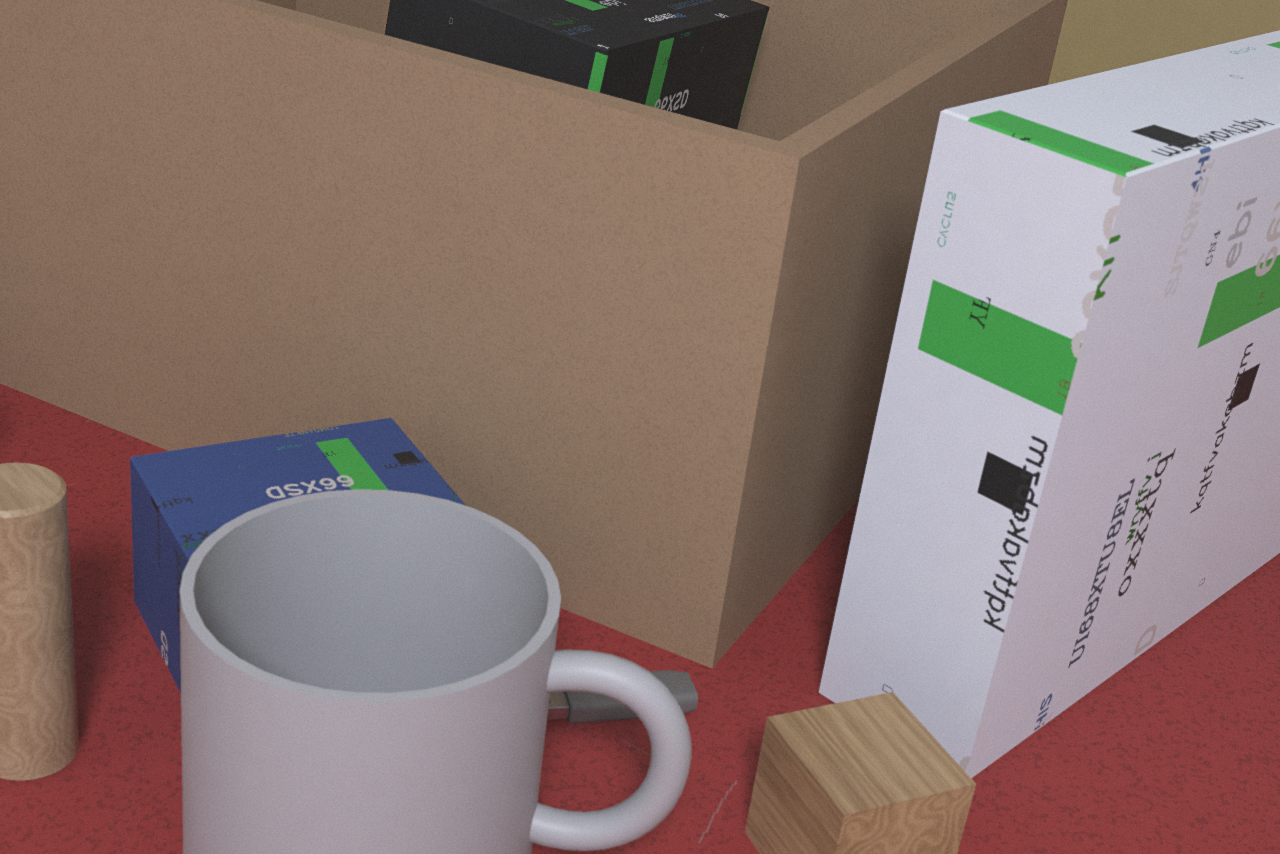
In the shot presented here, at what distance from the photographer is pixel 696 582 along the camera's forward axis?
51.6cm

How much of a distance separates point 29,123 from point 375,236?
0.146 metres

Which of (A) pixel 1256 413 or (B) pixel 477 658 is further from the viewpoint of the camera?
(A) pixel 1256 413

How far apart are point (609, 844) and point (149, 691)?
0.503 ft

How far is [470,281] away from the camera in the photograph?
0.513 metres

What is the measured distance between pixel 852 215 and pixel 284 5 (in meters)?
0.453

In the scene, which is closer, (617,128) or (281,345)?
(617,128)

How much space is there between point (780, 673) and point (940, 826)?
0.352ft

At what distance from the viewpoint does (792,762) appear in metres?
0.431

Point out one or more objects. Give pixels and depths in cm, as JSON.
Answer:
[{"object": "mug", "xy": [390, 631], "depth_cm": 45.1}]

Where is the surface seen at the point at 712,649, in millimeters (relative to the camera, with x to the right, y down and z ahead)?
(23, 70, 523)

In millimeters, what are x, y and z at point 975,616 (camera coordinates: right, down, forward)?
(95, 54, 468)

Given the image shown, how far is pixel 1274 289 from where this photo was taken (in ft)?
1.671

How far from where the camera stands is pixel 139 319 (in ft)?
1.924

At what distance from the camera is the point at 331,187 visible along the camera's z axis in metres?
0.524

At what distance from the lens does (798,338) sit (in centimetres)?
49.8

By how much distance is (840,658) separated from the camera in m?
0.509

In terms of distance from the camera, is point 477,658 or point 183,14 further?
point 183,14
